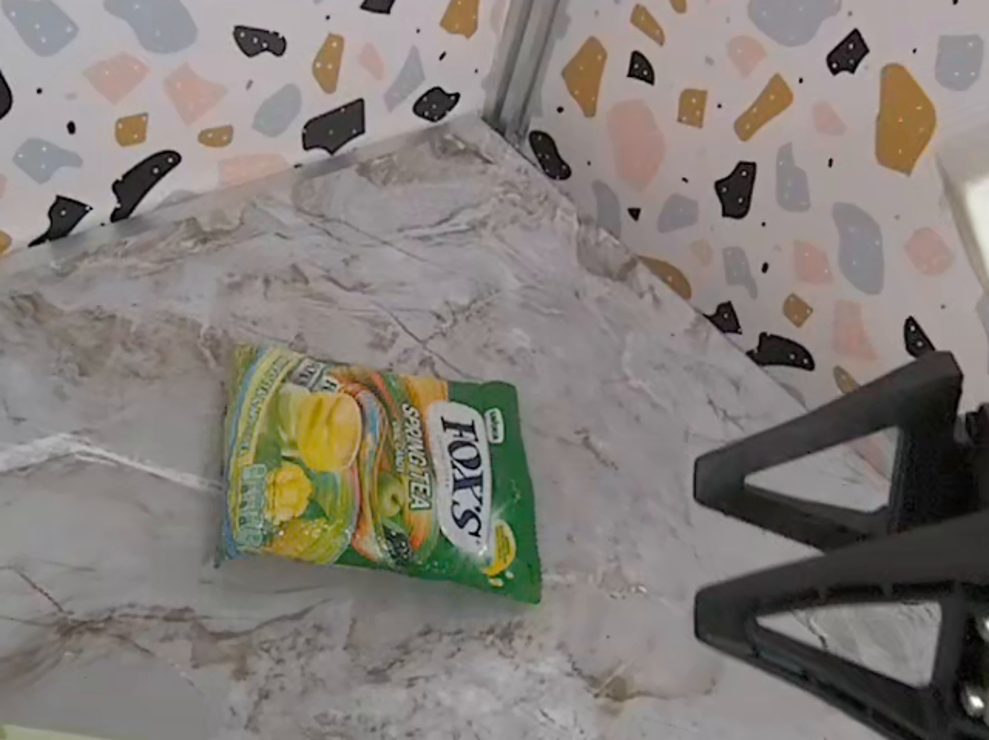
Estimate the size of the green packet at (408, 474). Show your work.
Real span ≈ 15.9 cm
Edge pixels: (226, 448), (531, 493)
Apparent span = √((531 − 226)² + (493 − 448)²) = 308 px
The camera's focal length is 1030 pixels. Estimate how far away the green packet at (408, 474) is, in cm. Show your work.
Distance = focal length × real span ÷ apparent span = 1030 × 15.9 ÷ 308 = 53.2 cm
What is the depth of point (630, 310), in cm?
70.0
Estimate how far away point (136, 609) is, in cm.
46.0
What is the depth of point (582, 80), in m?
0.79
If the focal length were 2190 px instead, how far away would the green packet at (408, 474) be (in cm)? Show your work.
Distance = focal length × real span ÷ apparent span = 2190 × 15.9 ÷ 308 = 113.1 cm
